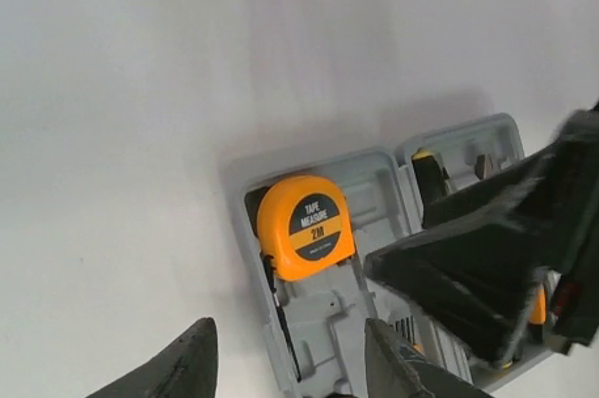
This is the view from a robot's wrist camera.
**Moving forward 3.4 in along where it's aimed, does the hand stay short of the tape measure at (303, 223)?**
yes

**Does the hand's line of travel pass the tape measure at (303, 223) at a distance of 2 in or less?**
no

